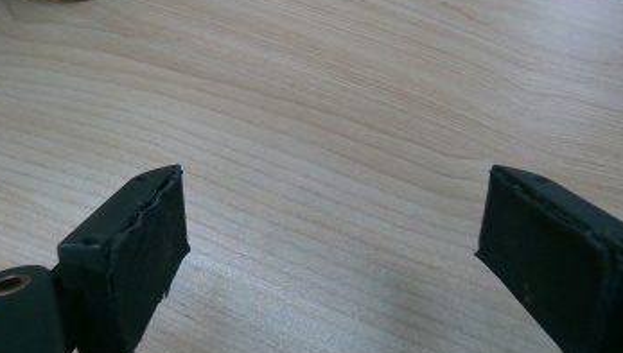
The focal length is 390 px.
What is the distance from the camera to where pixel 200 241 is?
0.130 meters

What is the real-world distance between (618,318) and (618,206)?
0.344 feet

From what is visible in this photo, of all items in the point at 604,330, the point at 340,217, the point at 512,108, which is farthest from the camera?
the point at 512,108

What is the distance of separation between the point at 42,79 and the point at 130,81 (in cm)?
3.8

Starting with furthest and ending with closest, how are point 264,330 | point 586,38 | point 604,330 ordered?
point 586,38 → point 264,330 → point 604,330

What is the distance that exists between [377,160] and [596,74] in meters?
0.121

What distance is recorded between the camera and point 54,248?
0.411ft

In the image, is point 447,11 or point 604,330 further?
point 447,11

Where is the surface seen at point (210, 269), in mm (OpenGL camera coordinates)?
(-33, -30, -126)

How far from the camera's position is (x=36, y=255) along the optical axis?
124mm

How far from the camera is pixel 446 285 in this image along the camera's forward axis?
0.129 m

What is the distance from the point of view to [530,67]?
18.4 centimetres

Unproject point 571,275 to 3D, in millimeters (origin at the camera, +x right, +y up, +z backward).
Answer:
(46, -18, -71)

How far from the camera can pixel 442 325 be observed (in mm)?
122

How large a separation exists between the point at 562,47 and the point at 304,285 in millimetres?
174

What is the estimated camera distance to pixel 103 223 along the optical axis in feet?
0.217

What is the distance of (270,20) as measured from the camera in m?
0.189

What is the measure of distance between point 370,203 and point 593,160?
0.094 meters

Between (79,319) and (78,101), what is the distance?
4.88 inches

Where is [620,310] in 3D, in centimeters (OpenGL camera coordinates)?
(5.0, -2.2, -6.5)

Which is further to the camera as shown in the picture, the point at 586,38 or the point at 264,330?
the point at 586,38

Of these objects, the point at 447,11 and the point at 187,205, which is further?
the point at 447,11

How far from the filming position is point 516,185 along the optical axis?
0.279 ft
